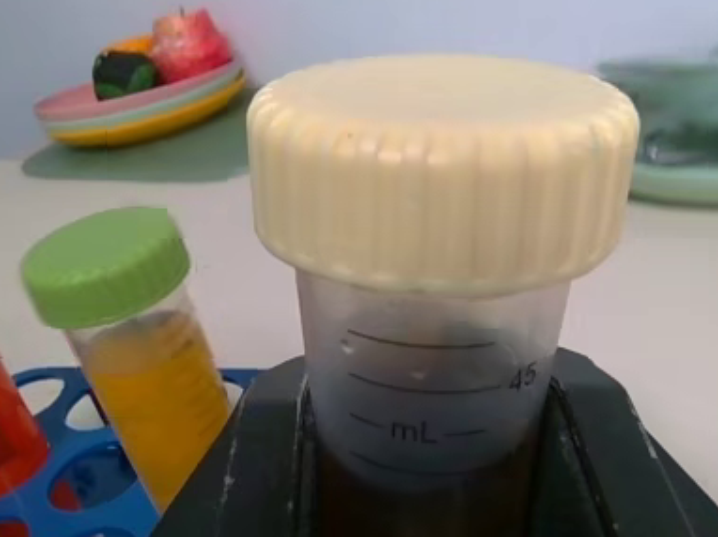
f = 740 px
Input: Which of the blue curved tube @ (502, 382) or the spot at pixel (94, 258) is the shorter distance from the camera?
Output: Not in frame
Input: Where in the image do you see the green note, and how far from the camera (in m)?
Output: Not in frame
Input: Give a pixel on the dark-brown tube, and its distance along the optical axis in m.
Output: (427, 421), 0.07 m
